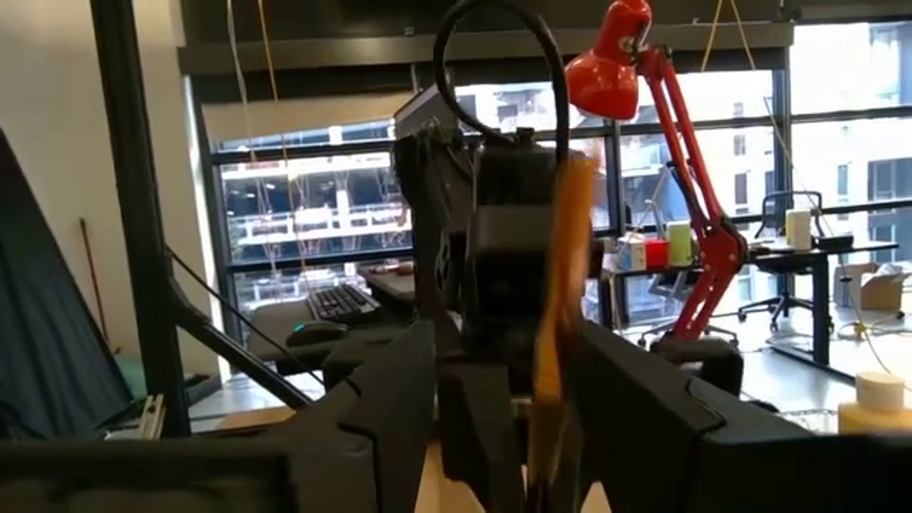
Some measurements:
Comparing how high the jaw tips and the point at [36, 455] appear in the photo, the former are higher.
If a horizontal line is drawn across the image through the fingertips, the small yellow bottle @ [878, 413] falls below it.
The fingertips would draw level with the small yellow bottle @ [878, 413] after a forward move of 180 mm.
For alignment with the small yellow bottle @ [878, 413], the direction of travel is right.
